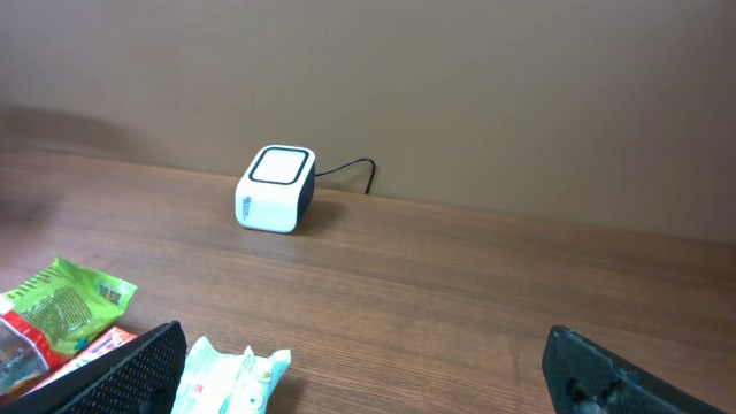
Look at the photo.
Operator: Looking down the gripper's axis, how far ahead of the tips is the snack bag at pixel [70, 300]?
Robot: 17.7cm
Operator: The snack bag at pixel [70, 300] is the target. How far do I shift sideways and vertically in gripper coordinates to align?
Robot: left by 24.9cm; down by 13.1cm
